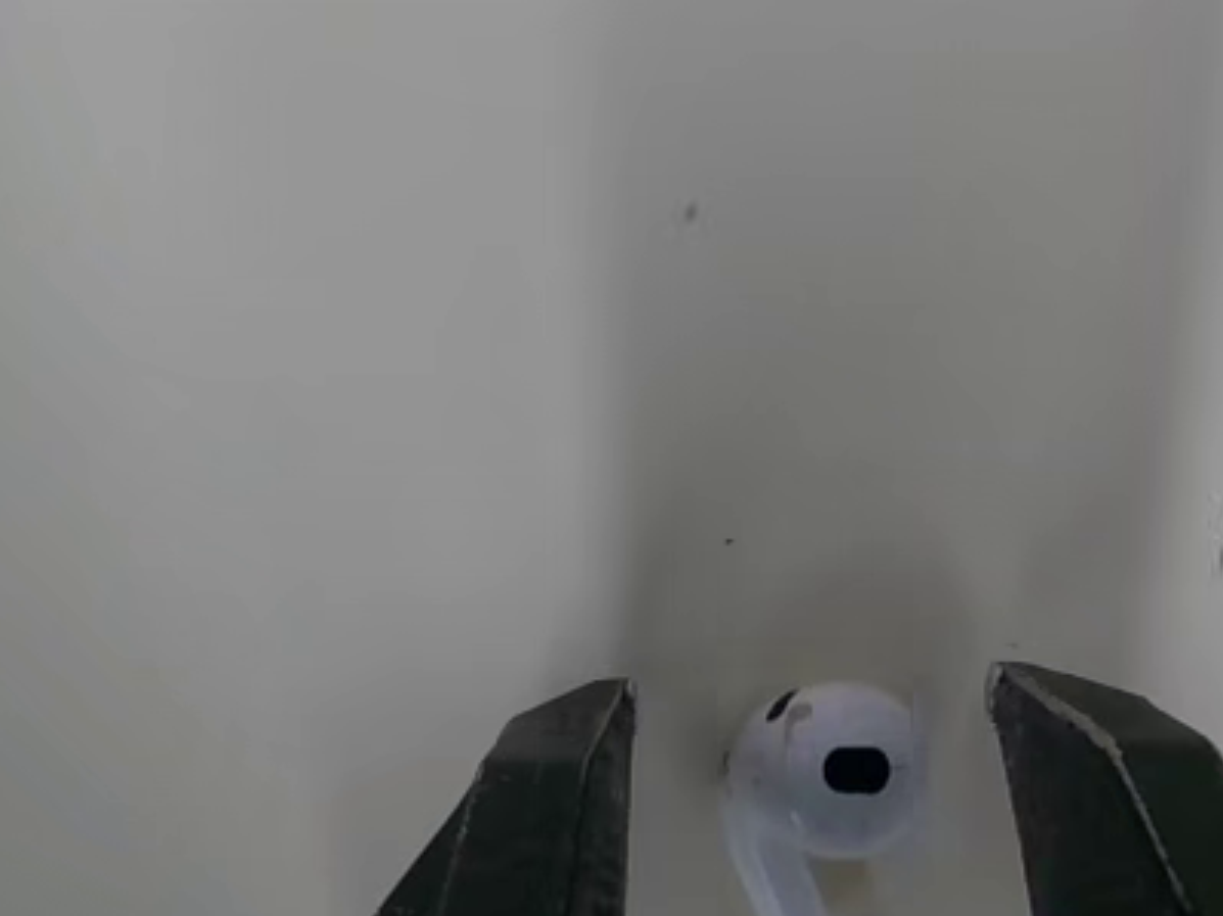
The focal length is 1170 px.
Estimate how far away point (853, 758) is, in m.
0.104
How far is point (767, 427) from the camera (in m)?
0.102
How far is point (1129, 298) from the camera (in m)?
0.101
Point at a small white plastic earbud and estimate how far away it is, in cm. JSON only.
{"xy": [822, 779], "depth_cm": 10.3}
